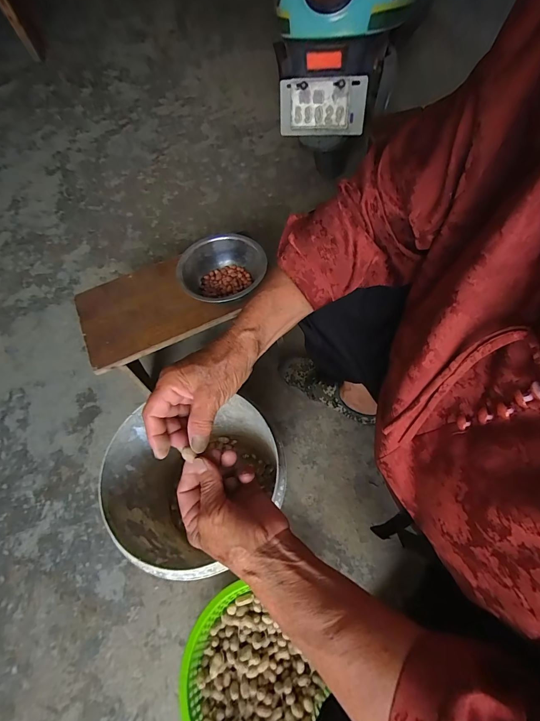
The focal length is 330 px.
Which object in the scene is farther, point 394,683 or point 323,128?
point 323,128

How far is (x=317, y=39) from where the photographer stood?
29.83 inches

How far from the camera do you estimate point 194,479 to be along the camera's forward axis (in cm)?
32.9

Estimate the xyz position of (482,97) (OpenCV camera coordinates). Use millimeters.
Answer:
(132, -163, 202)

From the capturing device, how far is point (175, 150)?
4.318 ft

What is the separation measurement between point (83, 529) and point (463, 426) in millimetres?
754

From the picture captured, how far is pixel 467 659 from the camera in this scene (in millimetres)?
224

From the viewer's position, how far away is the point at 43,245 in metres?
1.13

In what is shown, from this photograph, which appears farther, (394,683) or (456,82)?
(456,82)

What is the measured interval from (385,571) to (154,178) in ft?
4.60

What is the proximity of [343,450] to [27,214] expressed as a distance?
133.8cm

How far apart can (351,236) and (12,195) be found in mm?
1505

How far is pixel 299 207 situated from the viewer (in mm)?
1152

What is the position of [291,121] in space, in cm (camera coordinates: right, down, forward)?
(5.6, -61.2, 85.5)

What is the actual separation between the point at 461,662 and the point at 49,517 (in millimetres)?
776

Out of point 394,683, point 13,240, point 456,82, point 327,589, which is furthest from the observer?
point 456,82

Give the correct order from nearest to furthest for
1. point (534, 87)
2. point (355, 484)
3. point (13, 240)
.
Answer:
1. point (534, 87)
2. point (355, 484)
3. point (13, 240)

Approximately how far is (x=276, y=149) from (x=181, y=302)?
3.120 feet

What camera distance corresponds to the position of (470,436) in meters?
0.24

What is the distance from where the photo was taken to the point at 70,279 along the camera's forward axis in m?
1.03

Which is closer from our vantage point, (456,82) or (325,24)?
(325,24)

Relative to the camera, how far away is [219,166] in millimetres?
1259

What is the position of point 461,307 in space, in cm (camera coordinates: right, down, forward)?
(13.1, -3.6, 22.4)
